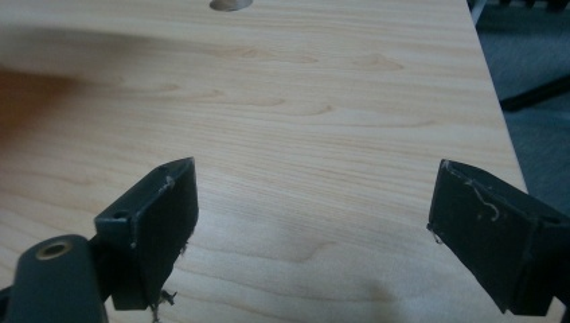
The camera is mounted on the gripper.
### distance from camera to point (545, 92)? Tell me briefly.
Close to 1102 millimetres.

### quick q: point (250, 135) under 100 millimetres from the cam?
No.

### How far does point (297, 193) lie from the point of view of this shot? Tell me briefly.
154 millimetres or so.

